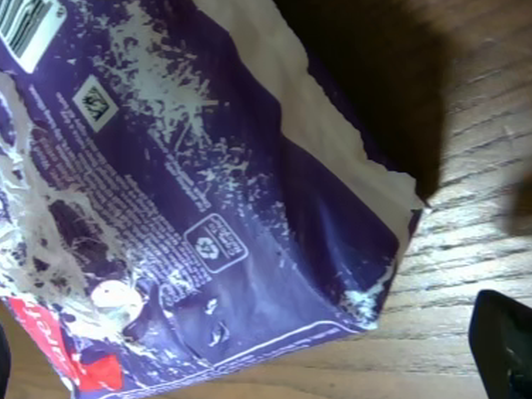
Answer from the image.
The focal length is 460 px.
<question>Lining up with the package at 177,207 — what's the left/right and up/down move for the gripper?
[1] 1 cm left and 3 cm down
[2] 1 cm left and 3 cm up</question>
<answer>[2] 1 cm left and 3 cm up</answer>
